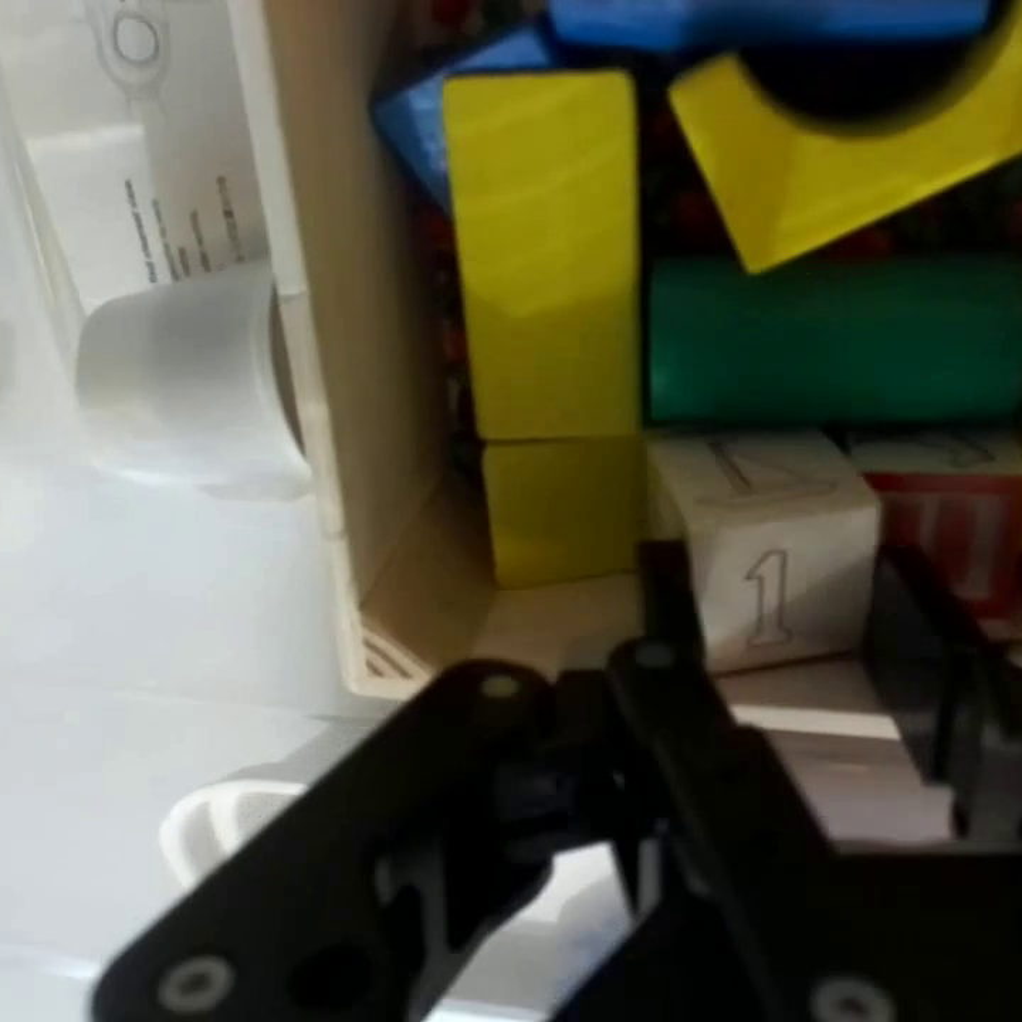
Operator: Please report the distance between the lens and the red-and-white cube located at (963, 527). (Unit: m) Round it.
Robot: It's roughly 0.17m from the lens.
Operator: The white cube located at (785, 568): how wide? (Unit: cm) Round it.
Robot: About 3cm, judging by the image.
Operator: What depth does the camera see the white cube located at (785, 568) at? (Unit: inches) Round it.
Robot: Estimated at 6in.
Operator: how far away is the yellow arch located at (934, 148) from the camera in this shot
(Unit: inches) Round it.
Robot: Approximately 6in.
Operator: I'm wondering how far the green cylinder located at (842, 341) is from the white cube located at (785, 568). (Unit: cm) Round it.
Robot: Straight line: 4cm.
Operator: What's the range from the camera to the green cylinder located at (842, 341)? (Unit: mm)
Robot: The green cylinder located at (842, 341) sits about 167mm away.
